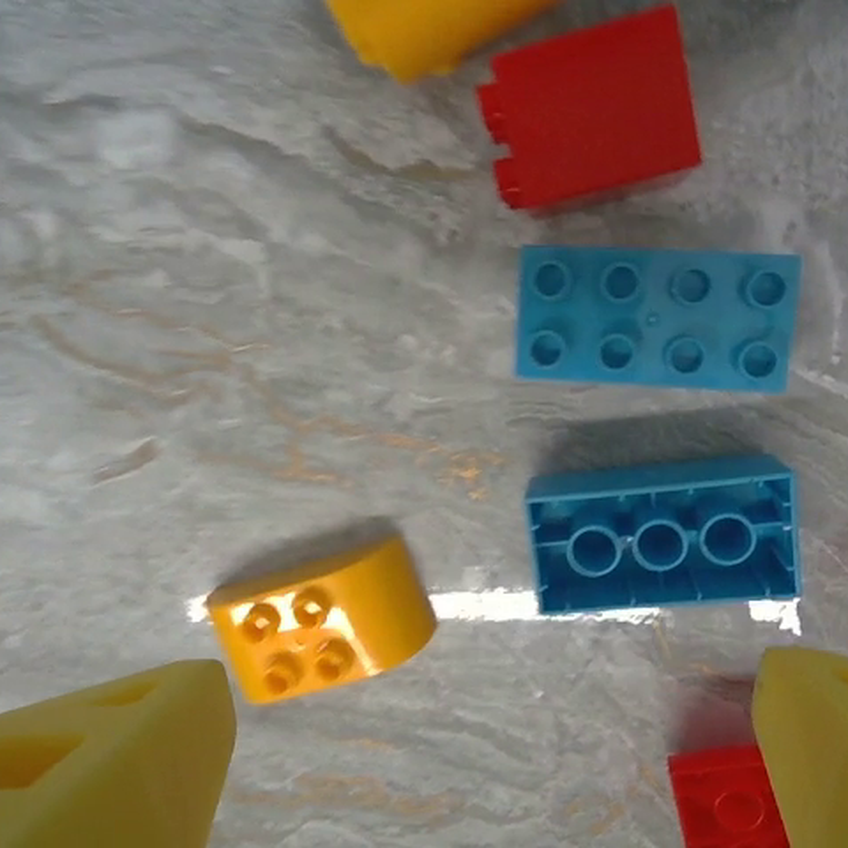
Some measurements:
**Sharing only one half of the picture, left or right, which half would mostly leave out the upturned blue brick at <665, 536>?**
Left.

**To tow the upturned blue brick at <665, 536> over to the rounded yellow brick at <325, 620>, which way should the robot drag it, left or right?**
Left.

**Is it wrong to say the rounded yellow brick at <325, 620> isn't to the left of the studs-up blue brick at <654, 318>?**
Yes.

